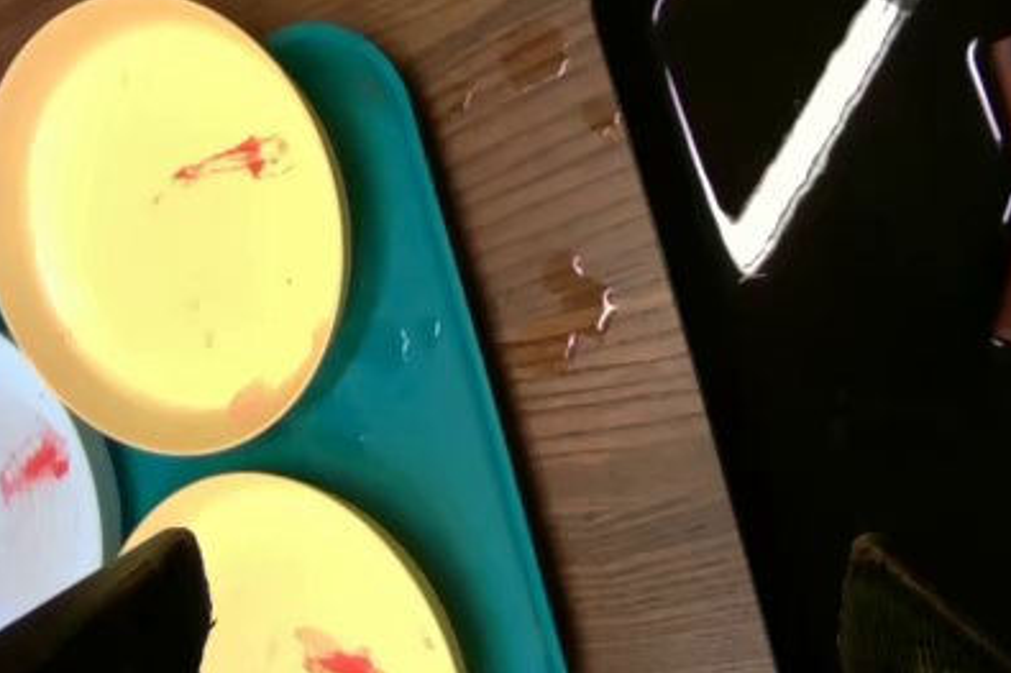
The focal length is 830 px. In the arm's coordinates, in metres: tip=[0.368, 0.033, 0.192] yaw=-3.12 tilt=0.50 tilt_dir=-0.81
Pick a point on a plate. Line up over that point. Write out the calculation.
Plate: pixel (159, 198)
Going straight down, the gripper lands at: (726, 344)
Gap right in the image ≈ -0.232 m
Gap up in the image ≈ 0.048 m
Image right, in the arm's axes = (cos(yaw), sin(yaw)) = (cos(-3.12), sin(-3.12)) = (-1.000, -0.022)
Image up, in the arm's axes = (-sin(yaw), cos(yaw)) = (0.022, -1.000)
Move = gap right × image right + gap up × image up = -0.232 × (-1.000, -0.022) + 0.048 × (0.022, -1.000) = (0.233, -0.043) m
Target = tip + move = (0.368, 0.033) + (0.233, -0.043) = (0.601, -0.010) m
Distance to move = √(0.233² + (-0.043)²) = 0.237 m
Lined up to begin with (within 0.02 m)? 0.237 ≥ 0.02, so no
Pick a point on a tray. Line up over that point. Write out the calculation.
Tray: pixel (387, 433)
Going straight down, the gripper lands at: (726, 344)
Gap right in the image ≈ -0.130 m
Gap up in the image ≈ -0.044 m
Image right, in the arm's axes = (cos(yaw), sin(yaw)) = (cos(-3.12), sin(-3.12)) = (-1.000, -0.022)
Image up, in the arm's axes = (-sin(yaw), cos(yaw)) = (0.022, -1.000)
Move = gap right × image right + gap up × image up = -0.130 × (-1.000, -0.022) + (-0.044) × (0.022, -1.000) = (0.129, 0.047) m
Target = tip + move = (0.368, 0.033) + (0.129, 0.047) = (0.497, 0.080) m
Distance to move = √(0.129² + 0.047²) = 0.137 m
Lined up to begin with (within 0.02 m)? 0.137 ≥ 0.02, so no
